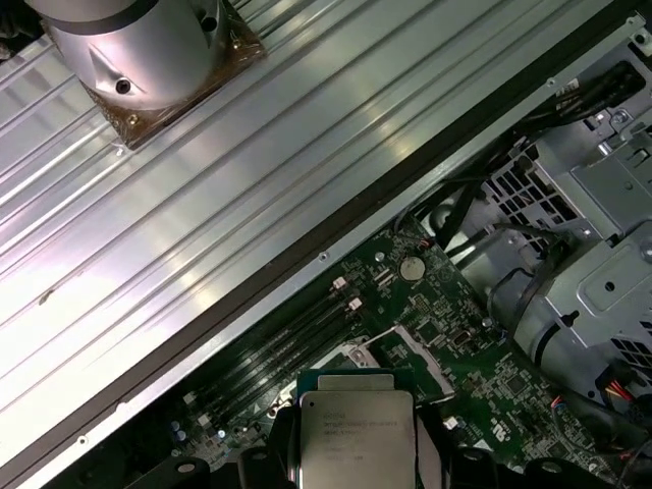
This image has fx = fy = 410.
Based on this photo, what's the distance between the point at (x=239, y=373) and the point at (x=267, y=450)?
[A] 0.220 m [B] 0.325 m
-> A
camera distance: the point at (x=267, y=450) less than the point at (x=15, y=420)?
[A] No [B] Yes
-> B
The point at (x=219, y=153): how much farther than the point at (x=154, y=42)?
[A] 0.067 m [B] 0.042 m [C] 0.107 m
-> A
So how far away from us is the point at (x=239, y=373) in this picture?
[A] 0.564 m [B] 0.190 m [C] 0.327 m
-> C
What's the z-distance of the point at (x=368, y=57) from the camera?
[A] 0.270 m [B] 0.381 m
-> B
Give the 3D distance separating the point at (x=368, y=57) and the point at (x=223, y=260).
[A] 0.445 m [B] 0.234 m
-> B
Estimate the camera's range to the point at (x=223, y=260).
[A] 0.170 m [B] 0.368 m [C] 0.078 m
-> B
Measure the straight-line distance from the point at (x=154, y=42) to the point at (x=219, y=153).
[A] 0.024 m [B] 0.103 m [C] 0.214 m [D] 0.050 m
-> B
